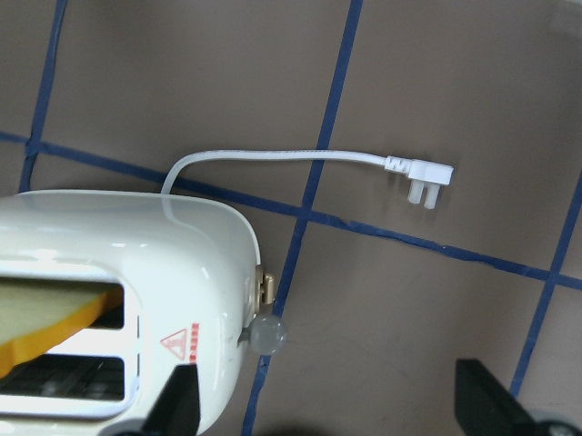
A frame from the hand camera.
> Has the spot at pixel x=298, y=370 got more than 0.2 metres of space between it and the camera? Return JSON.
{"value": true}
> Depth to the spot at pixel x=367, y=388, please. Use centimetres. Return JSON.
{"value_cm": 41.6}
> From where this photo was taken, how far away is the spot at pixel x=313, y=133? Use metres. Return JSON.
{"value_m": 0.384}
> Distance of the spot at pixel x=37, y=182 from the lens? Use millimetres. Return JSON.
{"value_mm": 389}
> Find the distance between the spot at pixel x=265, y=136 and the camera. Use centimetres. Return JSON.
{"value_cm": 38.5}
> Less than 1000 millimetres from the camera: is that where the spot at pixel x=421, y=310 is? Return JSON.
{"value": true}
